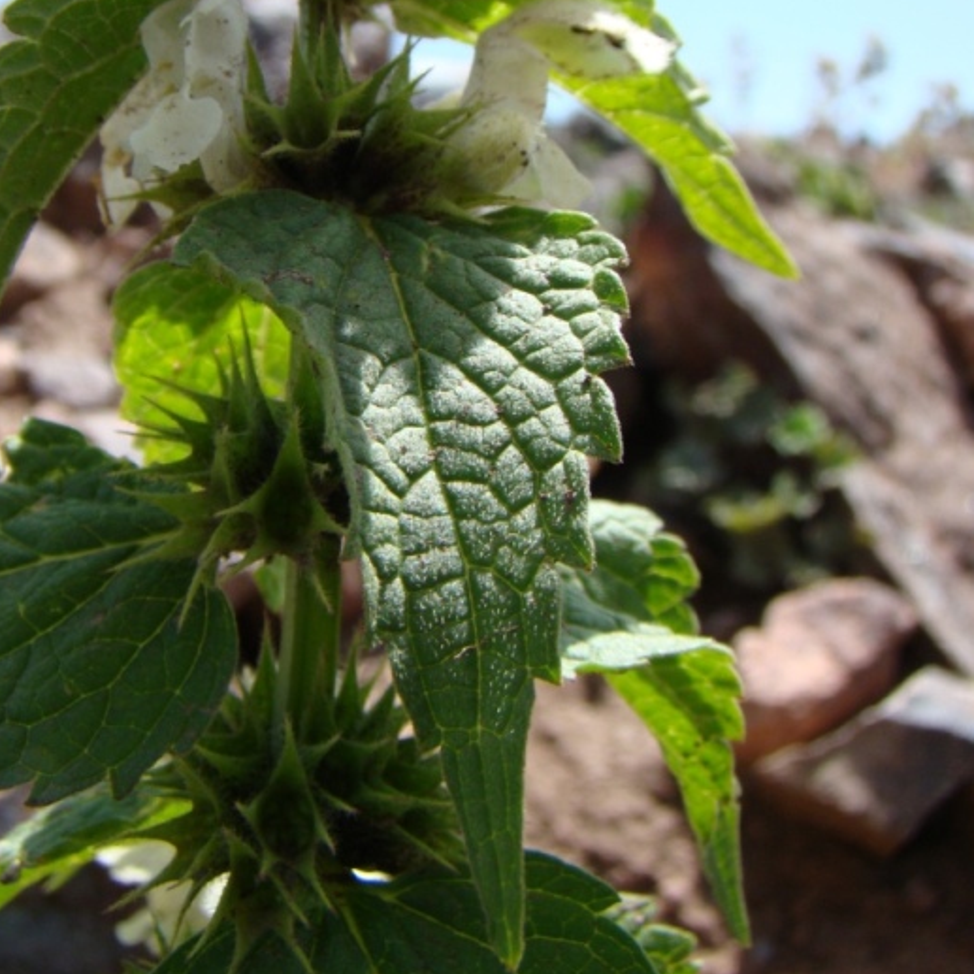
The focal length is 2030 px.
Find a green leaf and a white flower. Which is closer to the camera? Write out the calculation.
Green leaf: pixel (449, 453), depth ≈ 13.7 cm
White flower: pixel (176, 55), depth ≈ 16.7 cm
Depths: 13.7 < 16.7
Closer: green leaf
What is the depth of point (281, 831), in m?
0.17
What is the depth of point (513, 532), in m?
0.14
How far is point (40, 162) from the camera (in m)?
0.16
